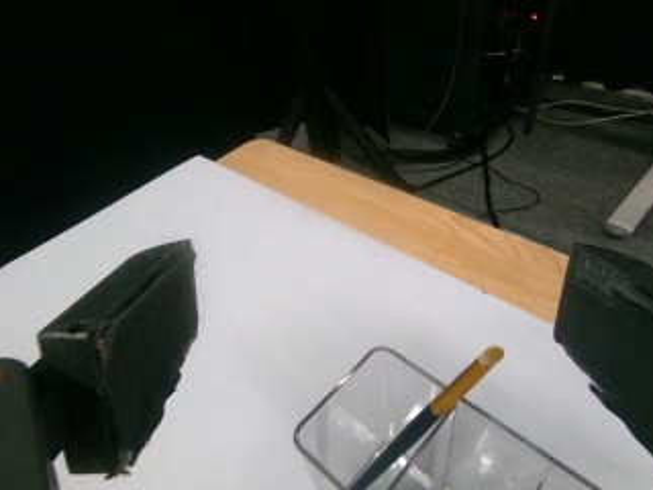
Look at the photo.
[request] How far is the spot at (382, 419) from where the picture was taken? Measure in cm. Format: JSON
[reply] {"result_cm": 22.4}
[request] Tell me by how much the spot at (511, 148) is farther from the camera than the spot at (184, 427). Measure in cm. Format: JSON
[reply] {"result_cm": 132.3}
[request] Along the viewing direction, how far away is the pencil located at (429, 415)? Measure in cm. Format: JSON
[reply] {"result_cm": 18.9}
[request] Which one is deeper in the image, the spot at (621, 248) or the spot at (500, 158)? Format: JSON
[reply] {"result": "spot at (500, 158)"}
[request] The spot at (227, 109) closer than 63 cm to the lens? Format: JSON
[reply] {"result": false}
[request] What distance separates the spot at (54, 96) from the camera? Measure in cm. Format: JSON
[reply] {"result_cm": 105.3}
